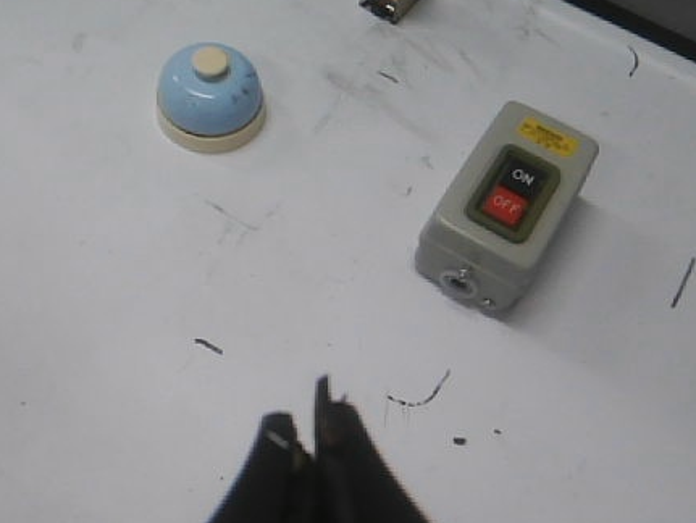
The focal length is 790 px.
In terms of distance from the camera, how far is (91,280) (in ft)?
1.30

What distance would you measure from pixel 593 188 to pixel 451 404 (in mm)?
165

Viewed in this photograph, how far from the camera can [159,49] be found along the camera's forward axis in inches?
18.87

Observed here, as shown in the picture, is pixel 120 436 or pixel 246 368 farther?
pixel 246 368

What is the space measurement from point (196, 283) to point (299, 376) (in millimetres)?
73

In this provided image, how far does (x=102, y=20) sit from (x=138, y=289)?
19.1 cm

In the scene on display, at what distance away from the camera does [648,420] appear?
1.328 feet

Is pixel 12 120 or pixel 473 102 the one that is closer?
pixel 12 120

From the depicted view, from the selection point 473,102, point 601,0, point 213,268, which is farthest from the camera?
point 601,0

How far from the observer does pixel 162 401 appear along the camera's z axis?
1.219ft

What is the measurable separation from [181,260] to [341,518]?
33.9cm

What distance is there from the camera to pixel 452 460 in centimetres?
38.0

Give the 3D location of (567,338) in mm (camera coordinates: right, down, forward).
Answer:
(113, 40, 421)

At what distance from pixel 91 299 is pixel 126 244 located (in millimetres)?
36

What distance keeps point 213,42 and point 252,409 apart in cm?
23.7

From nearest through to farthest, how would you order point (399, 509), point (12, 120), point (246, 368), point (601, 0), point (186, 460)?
point (399, 509)
point (186, 460)
point (246, 368)
point (12, 120)
point (601, 0)

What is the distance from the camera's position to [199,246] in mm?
416

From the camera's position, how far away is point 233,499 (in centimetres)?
8.7

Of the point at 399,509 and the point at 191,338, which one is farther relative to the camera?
the point at 191,338

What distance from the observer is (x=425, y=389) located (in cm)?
39.5

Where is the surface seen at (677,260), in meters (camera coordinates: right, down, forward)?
(0.182, -0.001, 0.456)

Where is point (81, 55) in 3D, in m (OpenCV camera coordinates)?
(-0.160, -0.123, 0.468)

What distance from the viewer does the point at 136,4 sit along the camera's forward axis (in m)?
0.49
